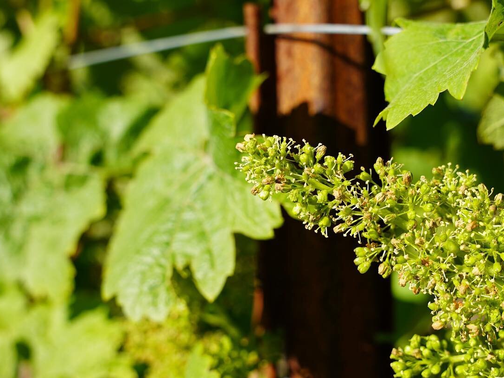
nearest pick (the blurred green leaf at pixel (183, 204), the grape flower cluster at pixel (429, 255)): grape flower cluster
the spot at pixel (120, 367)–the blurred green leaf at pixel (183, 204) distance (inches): 6
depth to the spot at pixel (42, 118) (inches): 21
